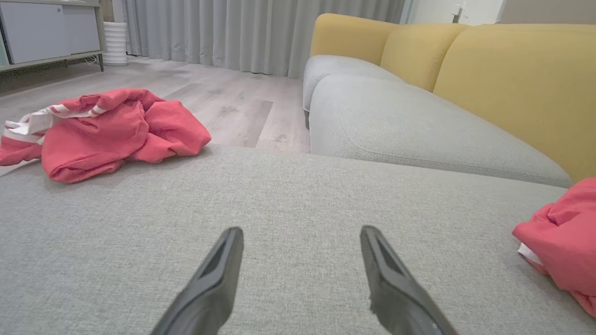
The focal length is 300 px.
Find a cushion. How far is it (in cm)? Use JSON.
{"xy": [380, 120], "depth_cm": 73.5}
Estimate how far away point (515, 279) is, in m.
0.24
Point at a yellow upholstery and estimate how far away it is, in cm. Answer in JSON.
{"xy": [418, 42], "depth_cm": 181.6}
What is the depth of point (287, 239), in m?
0.25
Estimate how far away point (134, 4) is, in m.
3.17
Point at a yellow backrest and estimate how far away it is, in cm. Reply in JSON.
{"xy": [582, 86], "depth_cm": 72.6}
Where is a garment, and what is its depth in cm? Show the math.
Position in the image: (99, 130)
Opposite edges: (87, 95), (105, 172)
Size in pixels = √((105 - 87)² + (172 - 95)²) = 79 px
Real size ≈ 7.8 cm
Depth = focal length · real size / size in pixels = 300 · 7.8 / 79 = 29.6 cm
